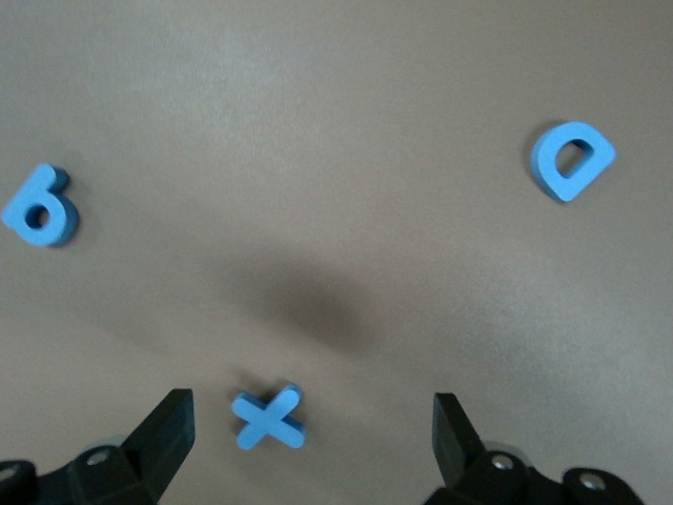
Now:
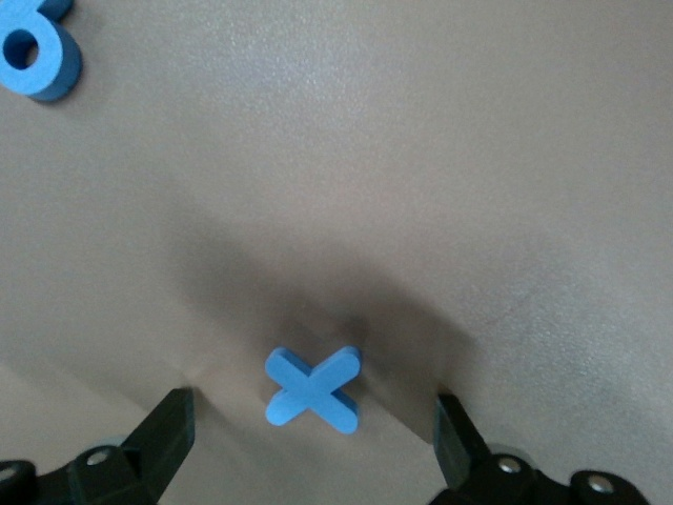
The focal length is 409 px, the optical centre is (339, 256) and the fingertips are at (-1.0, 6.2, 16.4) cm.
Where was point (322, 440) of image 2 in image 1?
[280, 455]
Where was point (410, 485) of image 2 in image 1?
[352, 481]
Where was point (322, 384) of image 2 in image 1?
[275, 414]
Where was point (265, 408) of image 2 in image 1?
[236, 439]
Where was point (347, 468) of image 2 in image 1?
[303, 474]
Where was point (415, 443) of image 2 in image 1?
[349, 447]
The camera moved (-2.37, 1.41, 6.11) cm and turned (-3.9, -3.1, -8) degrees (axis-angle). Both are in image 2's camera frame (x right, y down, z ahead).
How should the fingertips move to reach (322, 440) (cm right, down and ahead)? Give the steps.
Match in image 1: (280, 455)
Lens distortion: small
Corrected for the turn = (280, 455) rotated by (3.9, 3.1, 8) degrees = (280, 412)
Parallax in x = 280 - 322 = -42 px
Pixels from centre = 280 - 339 = -59 px
Depth = (focal length * move right - pixels from centre * move ahead) / parallax = (409 * (-2.37) - (-59) * 6.11) / (-42) = (-969.33 - (-360.49)) / (-42) = -608.84 / (-42) = 14.5 cm
Right of the camera = (x - centre x) * depth / focal length = (322 - 339) * 14.5 / 409 = -0.6 cm
Down from the camera = (y - centre y) * depth / focal length = (440 - 256) * 14.5 / 409 = 6.5 cm
From the fingertips = (right, down, depth) - fingertips = (-0.6, 6.5, 14.5) - (-1.0, 6.2, 16.4) = (0.4, 0.3, -1.9) cm
Would closing now pinch that exact spot? yes
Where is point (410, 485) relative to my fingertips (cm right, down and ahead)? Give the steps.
Match in image 1: (352, 481)
Lens distortion: small
Corrected for the turn = (352, 481) rotated by (3.9, 3.1, 8) degrees = (345, 447)
Parallax in x = 345 - 410 = -65 px
Pixels from centre = 345 - 339 = 6 px
Depth = (focal length * move right - pixels from centre * move ahead) / parallax = (409 * (-2.37) - 6 * 6.11) / (-65) = (-969.33 - 36.66) / (-65) = -1005.99 / (-65) = 15.5 cm
Right of the camera = (x - centre x) * depth / focal length = (410 - 339) * 15.5 / 409 = 2.7 cm
Down from the camera = (y - centre y) * depth / focal length = (485 - 256) * 15.5 / 409 = 8.7 cm
From the fingertips = (right, down, depth) - fingertips = (2.7, 8.7, 15.5) - (-1.0, 6.2, 16.4) = (3.7, 2.5, -0.9) cm
Would closing now pinch that exact spot? no
